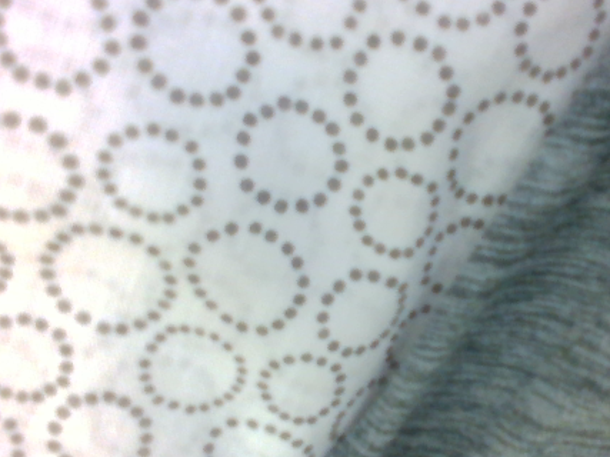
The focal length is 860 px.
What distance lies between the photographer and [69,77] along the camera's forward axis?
0.114 m

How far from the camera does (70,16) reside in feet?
0.367

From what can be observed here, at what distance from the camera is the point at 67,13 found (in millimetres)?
112

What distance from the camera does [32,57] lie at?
4.45 inches

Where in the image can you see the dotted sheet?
[195,197]

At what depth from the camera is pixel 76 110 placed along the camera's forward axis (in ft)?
0.376
